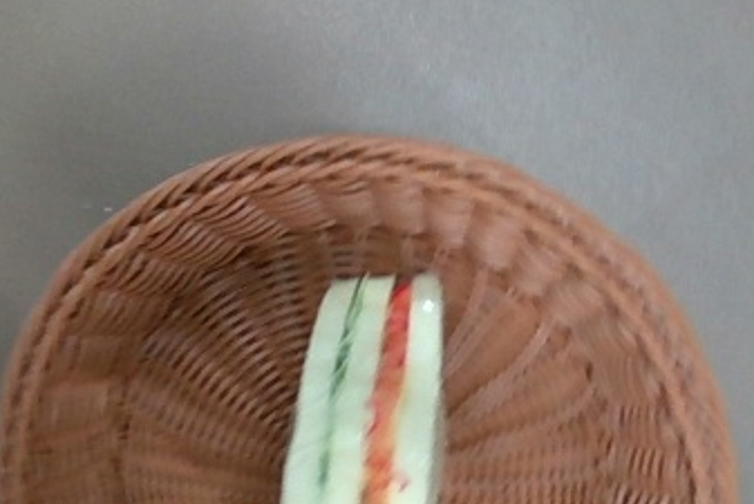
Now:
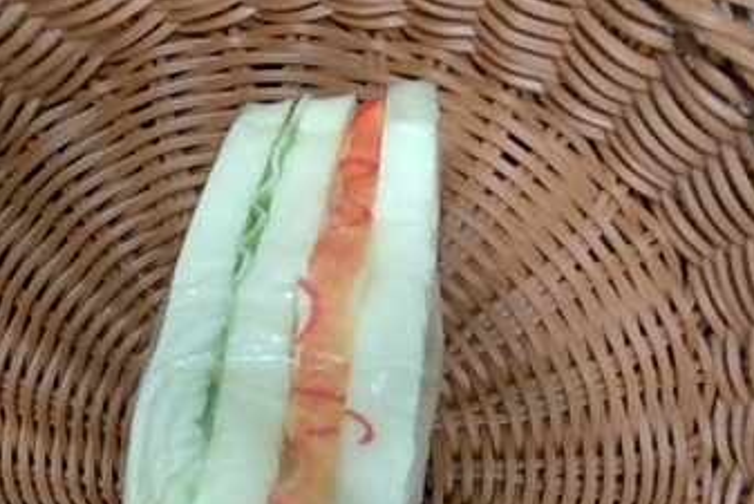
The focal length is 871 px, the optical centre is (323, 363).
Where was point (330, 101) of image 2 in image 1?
[379, 280]
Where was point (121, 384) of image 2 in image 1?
[244, 433]
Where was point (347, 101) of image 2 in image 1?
[390, 281]
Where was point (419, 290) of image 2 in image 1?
[432, 405]
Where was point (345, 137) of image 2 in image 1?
[389, 306]
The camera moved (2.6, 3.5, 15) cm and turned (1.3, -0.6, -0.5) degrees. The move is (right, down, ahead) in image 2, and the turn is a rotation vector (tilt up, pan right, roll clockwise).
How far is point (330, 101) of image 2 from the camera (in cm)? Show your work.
Match in image 1: (379, 280)
Lens distortion: small
With the camera's turn undone = (379, 280) rotated by (-1.3, 0.6, 0.5) degrees = (389, 300)
Parallax in y = 300 - 101 = 199 px
Pixels from centre = 300 - 363 = -63 px
Depth = (focal length * move down - pixels from centre * move ahead) / parallax = (871 * 3.5 - (-63) * 15) / 199 = (3048.5 - (-945)) / 199 = 3993.5 / 199 = 20.1 cm
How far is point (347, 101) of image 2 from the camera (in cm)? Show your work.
Match in image 1: (390, 281)
Lens distortion: small
With the camera's turn undone = (390, 281) rotated by (-1.3, 0.6, 0.5) degrees = (400, 301)
Parallax in y = 301 - 101 = 200 px
Pixels from centre = 301 - 363 = -62 px
Depth = (focal length * move down - pixels from centre * move ahead) / parallax = (871 * 3.5 - (-62) * 15) / 200 = (3048.5 - (-930)) / 200 = 3978.5 / 200 = 19.9 cm
